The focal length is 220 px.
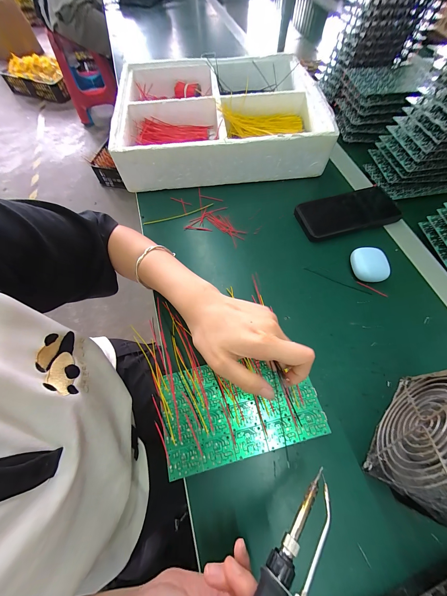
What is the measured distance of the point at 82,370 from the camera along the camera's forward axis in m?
0.260

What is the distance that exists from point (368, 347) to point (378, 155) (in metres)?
0.386

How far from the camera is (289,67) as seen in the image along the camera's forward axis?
0.509m

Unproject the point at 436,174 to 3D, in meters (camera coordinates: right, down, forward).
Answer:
(0.373, -0.217, 0.395)

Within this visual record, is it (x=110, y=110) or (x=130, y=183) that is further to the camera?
(x=110, y=110)

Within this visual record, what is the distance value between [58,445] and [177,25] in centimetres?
159.3

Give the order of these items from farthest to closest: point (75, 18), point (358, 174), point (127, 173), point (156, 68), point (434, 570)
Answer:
1. point (75, 18)
2. point (156, 68)
3. point (358, 174)
4. point (127, 173)
5. point (434, 570)

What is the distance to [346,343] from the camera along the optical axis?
299 millimetres

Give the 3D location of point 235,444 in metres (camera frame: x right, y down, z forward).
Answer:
(0.012, 0.155, 0.239)

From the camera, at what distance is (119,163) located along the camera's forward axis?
1.256ft

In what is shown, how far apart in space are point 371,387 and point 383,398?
15 millimetres

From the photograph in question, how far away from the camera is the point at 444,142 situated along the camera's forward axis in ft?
1.131

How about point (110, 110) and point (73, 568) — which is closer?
point (73, 568)

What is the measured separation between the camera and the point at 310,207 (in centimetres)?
38.5

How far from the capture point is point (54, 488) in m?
0.195

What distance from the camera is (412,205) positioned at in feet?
1.299

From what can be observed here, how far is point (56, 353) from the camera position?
236 mm

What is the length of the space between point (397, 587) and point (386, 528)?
0.037m

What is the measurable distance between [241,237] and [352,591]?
1.365ft

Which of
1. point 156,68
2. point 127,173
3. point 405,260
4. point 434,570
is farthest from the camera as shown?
point 156,68

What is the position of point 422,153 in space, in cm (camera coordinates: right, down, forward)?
(32.2, -23.4, 36.3)

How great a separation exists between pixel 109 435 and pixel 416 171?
24.23 inches

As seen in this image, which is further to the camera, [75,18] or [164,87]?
[75,18]
